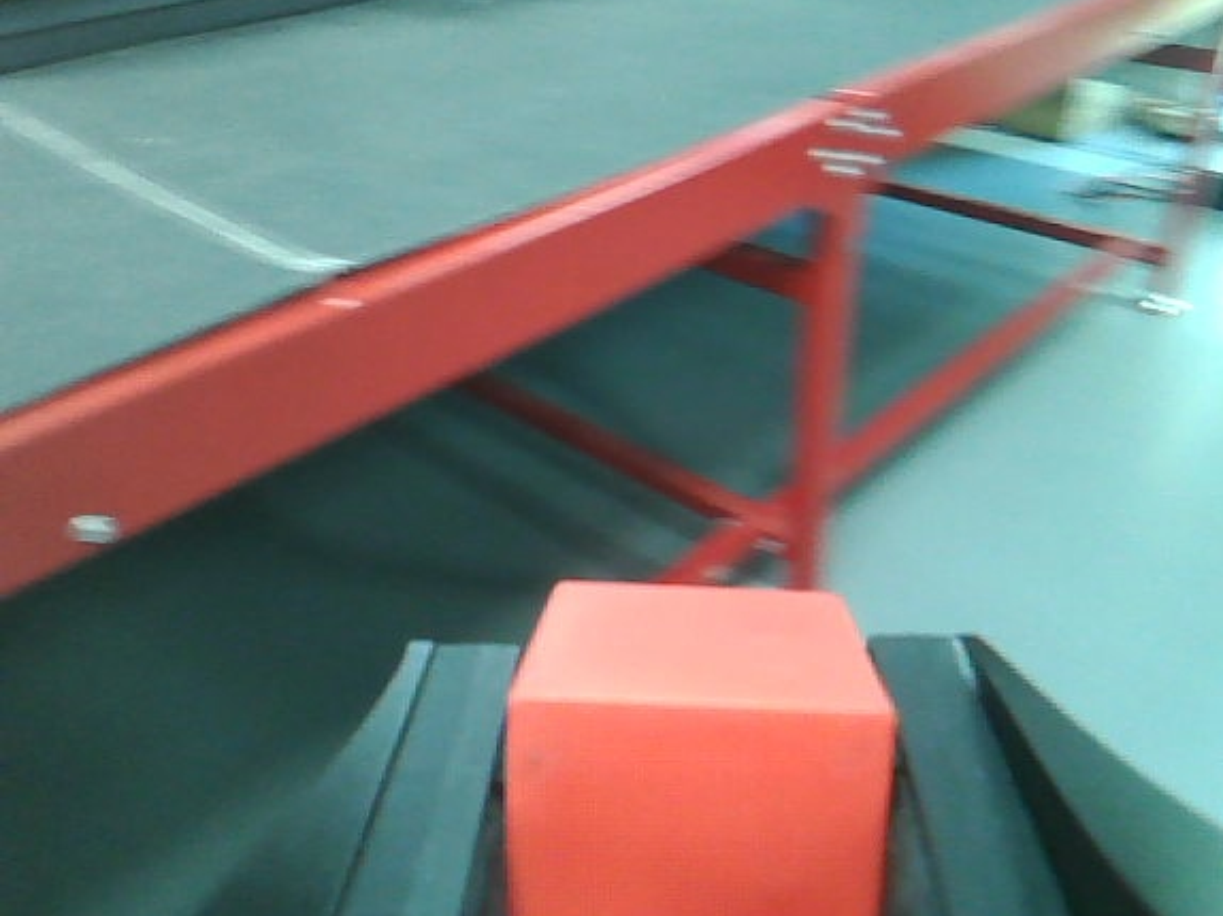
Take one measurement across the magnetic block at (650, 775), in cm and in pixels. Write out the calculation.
Physical span: about 3.6 cm
Edge pixels: (503, 775), (893, 775)
Span in the image = 893 - 503 = 390 px
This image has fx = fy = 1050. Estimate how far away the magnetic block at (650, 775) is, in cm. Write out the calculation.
Distance = focal length * physical span / span in the image = 1050 * 3.6 / 390 = 9.7 cm
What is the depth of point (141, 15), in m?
1.319
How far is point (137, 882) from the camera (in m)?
1.201
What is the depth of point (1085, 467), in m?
1.794
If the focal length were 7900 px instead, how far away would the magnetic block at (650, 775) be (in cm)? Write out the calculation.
Distance = focal length * physical span / span in the image = 7900 * 3.6 / 390 = 72.9 cm
